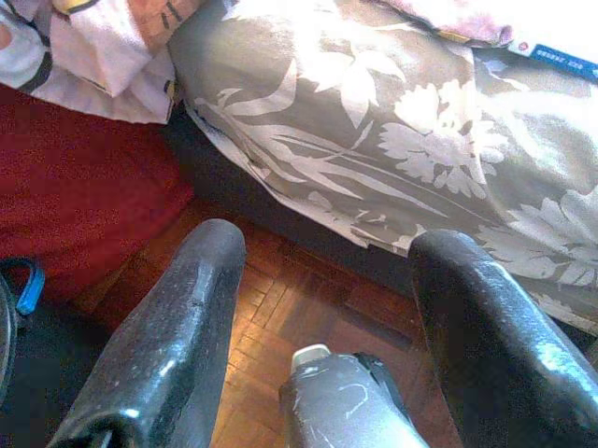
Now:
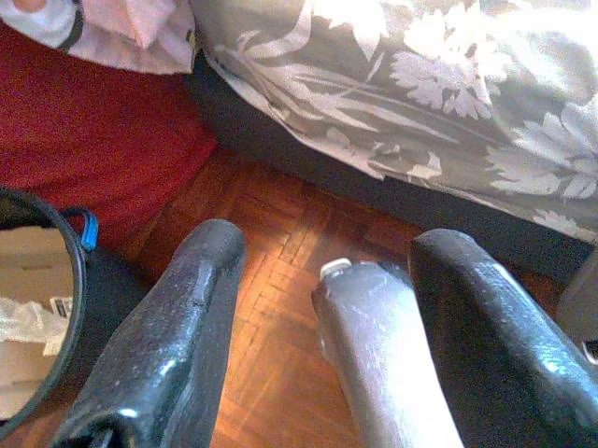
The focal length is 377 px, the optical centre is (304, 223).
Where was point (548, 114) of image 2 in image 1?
[546, 199]
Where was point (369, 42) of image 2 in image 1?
[357, 110]
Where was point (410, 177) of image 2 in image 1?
[396, 248]
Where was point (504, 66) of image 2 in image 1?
[500, 147]
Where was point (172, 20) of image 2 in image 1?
[148, 70]
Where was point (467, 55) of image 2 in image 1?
[461, 132]
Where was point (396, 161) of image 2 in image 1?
[381, 231]
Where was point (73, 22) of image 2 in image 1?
[40, 65]
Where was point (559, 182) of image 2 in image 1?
[555, 267]
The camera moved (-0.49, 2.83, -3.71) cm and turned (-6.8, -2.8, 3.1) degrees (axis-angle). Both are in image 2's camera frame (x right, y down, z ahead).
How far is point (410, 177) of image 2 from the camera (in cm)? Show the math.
Same point in image 1: (396, 248)
Lens distortion: small
With the camera's turn undone = (396, 248) rotated by (6.8, 2.8, -3.1) degrees = (416, 198)
Disparity in y = 198 - 177 = 21 px
Pixels from centre = 198 - 223 = -25 px
Depth = (focal length * move down - pixels from centre * move ahead) / disparity = (377 * 2.83 - (-25) * (-3.71)) / 21 = (1066.91 - 92.75) / 21 = 974.16 / 21 = 46.4 cm
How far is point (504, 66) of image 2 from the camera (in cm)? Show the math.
Same point in image 1: (500, 147)
Lens distortion: small
With the camera's turn undone = (500, 147) rotated by (6.8, 2.8, -3.1) degrees = (525, 84)
Disparity in x = 525 - 504 = 21 px
Pixels from centre = 525 - 304 = 221 px
Depth = (focal length * move right - pixels from centre * move ahead) / disparity = (377 * (-0.49) - 221 * (-3.71)) / 21 = (-184.73 - (-819.91)) / 21 = 635.18 / 21 = 30.2 cm
